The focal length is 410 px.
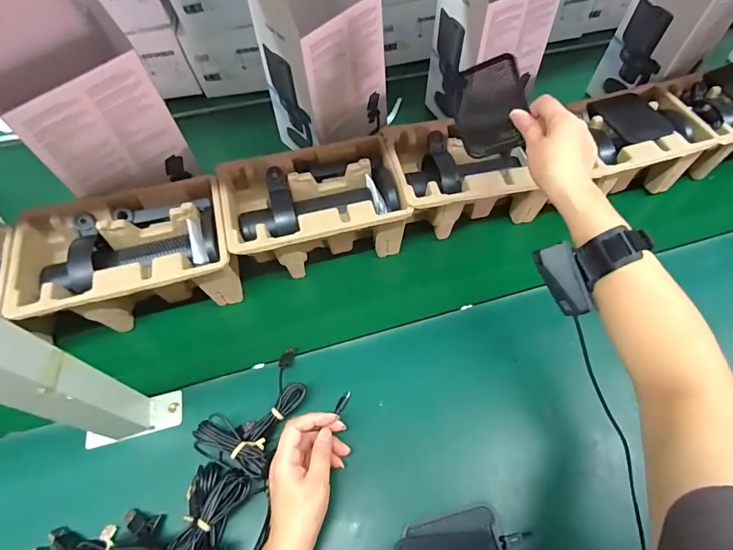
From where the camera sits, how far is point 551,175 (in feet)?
1.30

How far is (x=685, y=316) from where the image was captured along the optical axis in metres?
0.31

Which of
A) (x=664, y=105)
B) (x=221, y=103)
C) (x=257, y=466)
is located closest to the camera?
(x=257, y=466)

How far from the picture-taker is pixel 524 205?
0.60m

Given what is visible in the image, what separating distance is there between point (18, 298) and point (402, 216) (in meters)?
0.42

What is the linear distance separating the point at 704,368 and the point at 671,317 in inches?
1.79

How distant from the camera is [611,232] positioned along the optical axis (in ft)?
1.18

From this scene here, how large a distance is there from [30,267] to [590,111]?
2.505 feet

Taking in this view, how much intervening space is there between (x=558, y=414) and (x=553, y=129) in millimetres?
327

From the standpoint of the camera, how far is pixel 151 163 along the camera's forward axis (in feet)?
1.89

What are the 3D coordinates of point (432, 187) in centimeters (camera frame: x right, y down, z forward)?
(8.7, -11.2, 52.2)

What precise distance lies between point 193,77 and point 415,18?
40.5cm

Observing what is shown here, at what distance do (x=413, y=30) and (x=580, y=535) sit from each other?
820 mm

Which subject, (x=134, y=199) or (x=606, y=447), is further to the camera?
(x=134, y=199)

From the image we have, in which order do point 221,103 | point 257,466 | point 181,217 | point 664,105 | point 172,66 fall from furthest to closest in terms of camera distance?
point 221,103, point 172,66, point 664,105, point 181,217, point 257,466

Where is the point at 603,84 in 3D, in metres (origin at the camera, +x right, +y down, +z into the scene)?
(0.442, -0.353, 0.732)

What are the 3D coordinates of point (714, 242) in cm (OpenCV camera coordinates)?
(51.1, -4.7, 56.4)

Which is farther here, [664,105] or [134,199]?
[664,105]

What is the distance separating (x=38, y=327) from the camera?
1.750ft

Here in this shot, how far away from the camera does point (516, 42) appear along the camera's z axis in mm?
597

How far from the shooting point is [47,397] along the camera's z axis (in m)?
0.35

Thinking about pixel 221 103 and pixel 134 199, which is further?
pixel 221 103

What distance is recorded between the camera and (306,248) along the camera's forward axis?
59.2cm
